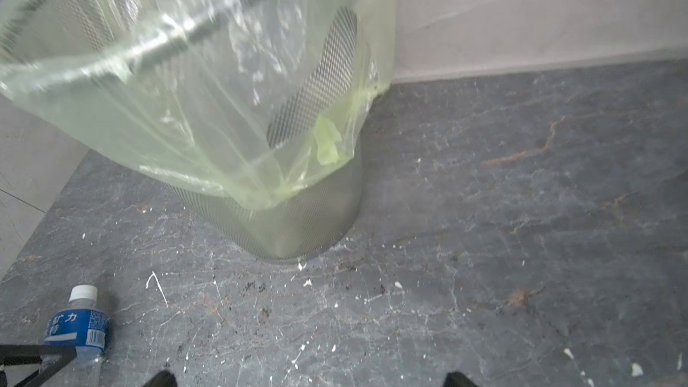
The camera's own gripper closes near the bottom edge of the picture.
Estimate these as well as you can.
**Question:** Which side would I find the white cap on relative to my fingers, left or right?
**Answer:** left

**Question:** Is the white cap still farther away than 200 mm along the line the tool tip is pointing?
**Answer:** Yes

